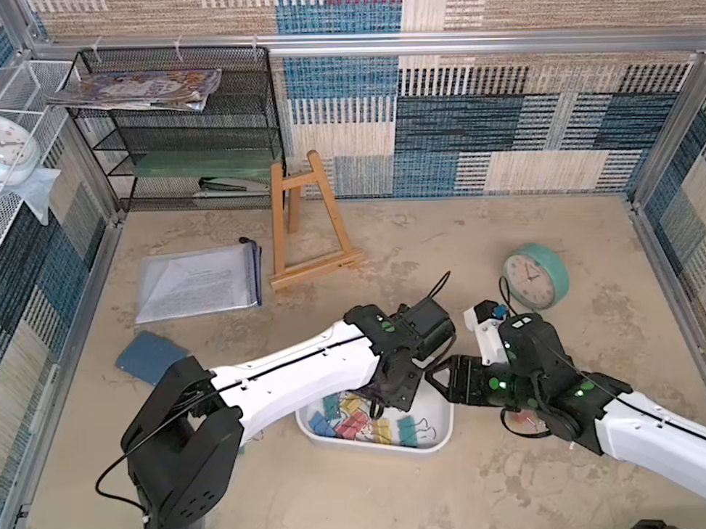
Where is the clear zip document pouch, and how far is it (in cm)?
(178, 284), 108.4 cm
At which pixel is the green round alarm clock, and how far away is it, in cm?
(536, 275), 99.0 cm
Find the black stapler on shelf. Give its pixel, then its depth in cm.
(207, 186), 112.7 cm
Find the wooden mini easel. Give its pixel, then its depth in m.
(283, 275), 1.043 m
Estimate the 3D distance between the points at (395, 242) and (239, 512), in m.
0.591
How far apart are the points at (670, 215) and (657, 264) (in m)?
0.109
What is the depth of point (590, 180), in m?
1.240
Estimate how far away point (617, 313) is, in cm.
104.2
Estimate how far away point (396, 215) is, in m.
1.202
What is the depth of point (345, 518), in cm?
81.7
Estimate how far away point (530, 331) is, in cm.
65.9
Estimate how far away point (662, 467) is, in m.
0.539
